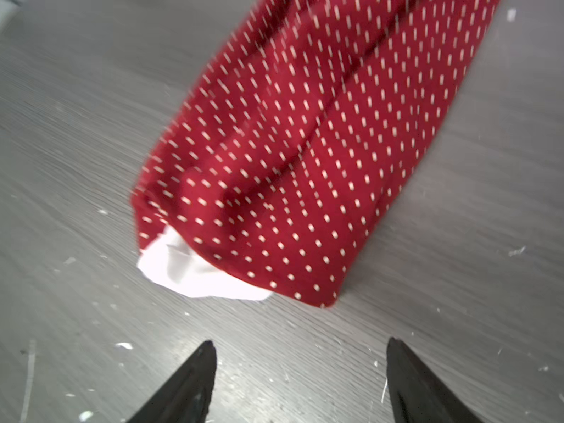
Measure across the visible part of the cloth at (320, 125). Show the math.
True span ≈ 21.1 cm
Opposite edges: (211, 60), (408, 177)
Span in the image = √((408 - 211)² + (177 - 60)²) = 229 px
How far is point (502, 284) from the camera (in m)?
0.17
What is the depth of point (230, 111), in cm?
20.9
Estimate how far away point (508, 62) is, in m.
0.21
